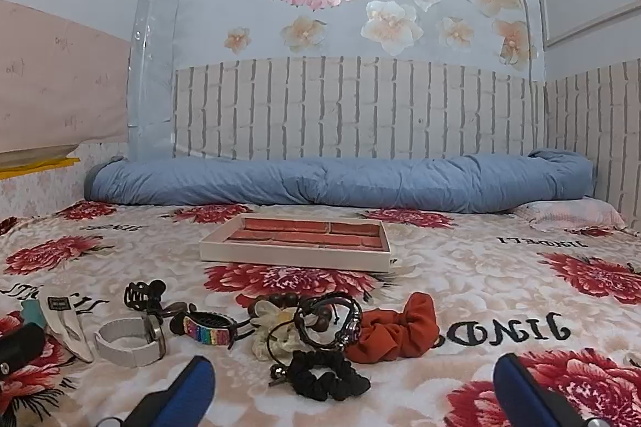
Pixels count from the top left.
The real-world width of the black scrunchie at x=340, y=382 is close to six centimetres.
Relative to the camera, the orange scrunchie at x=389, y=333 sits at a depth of thirty-one centimetres.
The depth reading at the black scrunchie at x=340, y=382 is twenty-four centimetres.
